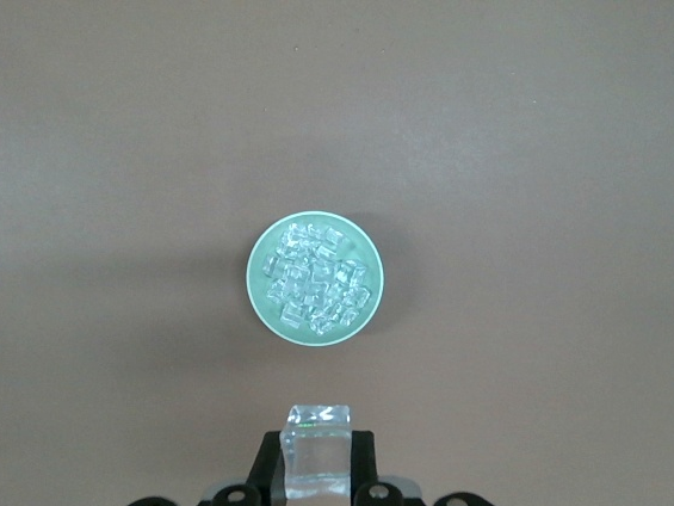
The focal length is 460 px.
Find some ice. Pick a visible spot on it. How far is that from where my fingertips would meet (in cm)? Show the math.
Where the fingertips would meet: pixel (318, 456), depth: about 16.4 cm
Ice: pixel (315, 436), depth: about 14.1 cm
Ahead = object depth - fingertip depth = 14.1 - 16.4 = -2.3 cm
Right of the fingertips: about 0.1 cm
Down from the fingertips: about -1.5 cm
Total distance = sqrt(ahead^2 + right^2 + down^2) = sqrt((-2.3)^2 + 0.1^2 + (-1.5)^2) = 2.7 cm
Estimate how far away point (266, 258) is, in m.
0.470
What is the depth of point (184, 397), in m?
0.533
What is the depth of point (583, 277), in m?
0.503
